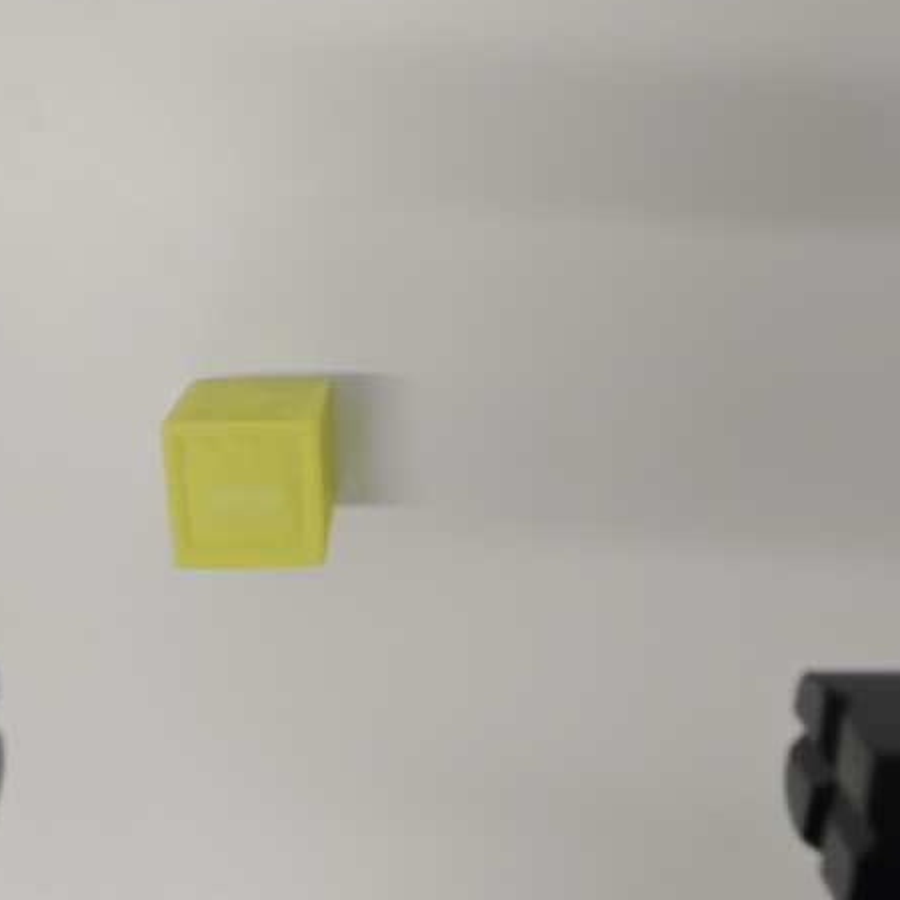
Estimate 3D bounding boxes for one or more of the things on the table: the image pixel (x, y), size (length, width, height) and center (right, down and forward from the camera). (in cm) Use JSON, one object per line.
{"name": "yellow cube", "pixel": [249, 465], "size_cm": [5.7, 5.6, 5.4], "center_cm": [-7.0, 0.6, 37.1]}

